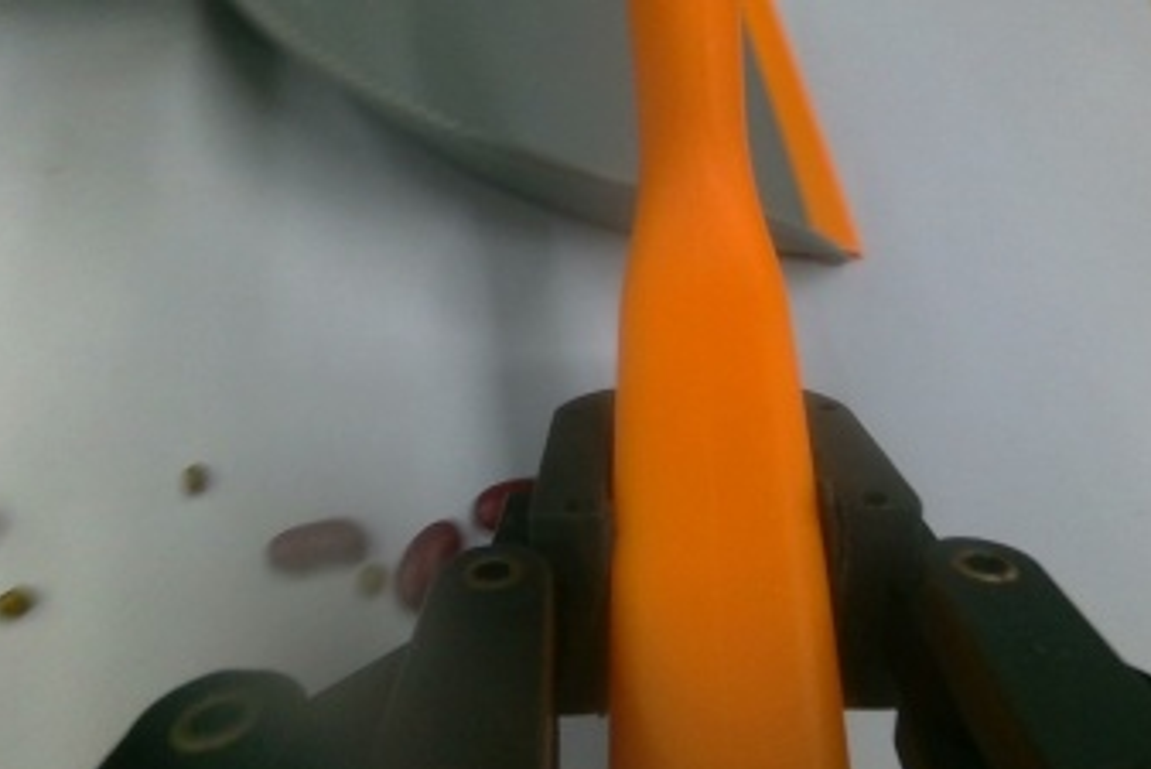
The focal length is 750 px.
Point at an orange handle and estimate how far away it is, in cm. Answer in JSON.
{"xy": [729, 750], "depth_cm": 6.7}
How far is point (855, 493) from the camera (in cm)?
7.9
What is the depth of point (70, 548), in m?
0.123
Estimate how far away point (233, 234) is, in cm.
15.6
